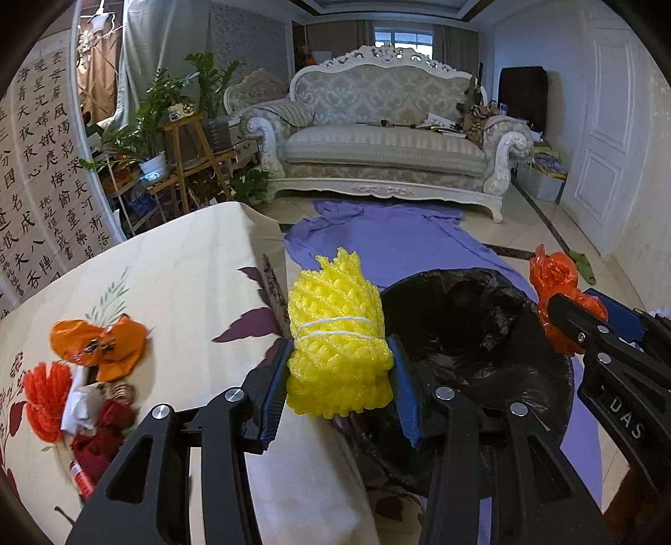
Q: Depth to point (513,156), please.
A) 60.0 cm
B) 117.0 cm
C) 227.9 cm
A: B
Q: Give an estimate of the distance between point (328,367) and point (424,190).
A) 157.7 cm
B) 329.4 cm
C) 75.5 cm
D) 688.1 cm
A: A
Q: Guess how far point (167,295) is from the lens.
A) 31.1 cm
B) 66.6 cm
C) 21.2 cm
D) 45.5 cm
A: C
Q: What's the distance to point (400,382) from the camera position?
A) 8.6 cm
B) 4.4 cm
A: A
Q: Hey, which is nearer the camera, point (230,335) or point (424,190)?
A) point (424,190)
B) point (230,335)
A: B
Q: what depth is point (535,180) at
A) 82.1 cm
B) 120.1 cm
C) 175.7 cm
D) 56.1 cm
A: C
